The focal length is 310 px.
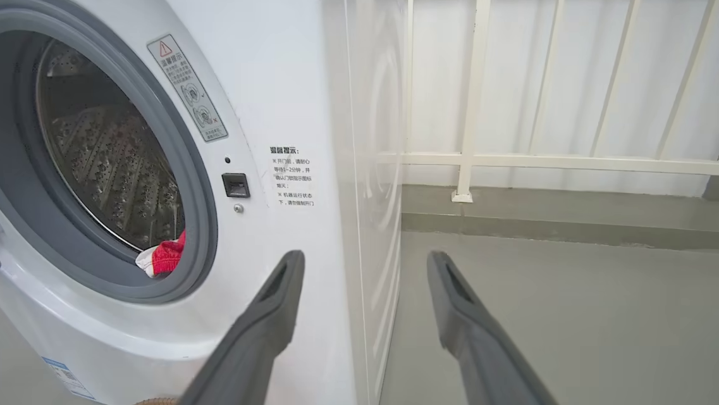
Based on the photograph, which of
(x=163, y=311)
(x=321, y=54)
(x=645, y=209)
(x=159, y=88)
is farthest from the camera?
(x=645, y=209)

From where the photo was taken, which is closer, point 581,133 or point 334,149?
point 334,149

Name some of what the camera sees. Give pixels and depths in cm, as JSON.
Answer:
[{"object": "white washing machine", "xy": [292, 95], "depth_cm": 21.4}, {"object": "cream metal railing", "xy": [520, 162], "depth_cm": 112.4}]

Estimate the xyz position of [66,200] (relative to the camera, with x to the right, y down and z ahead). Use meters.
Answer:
(-0.435, -0.005, 0.440)

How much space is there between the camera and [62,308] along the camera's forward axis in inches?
16.53

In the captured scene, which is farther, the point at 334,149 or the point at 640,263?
the point at 640,263

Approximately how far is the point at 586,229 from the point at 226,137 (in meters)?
1.143

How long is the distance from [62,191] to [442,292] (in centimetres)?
58.4

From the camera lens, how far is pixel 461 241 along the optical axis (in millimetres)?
1083

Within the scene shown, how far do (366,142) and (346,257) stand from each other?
0.387 feet

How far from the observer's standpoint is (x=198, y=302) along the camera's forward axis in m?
0.355

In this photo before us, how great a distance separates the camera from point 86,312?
0.423 metres

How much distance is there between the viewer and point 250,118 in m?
0.226

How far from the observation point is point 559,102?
108.2 centimetres

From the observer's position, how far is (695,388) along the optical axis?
1.720 feet

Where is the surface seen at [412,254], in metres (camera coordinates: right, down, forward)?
(0.175, 0.171, 1.008)

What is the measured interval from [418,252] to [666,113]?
930 mm

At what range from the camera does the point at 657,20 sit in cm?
93.4
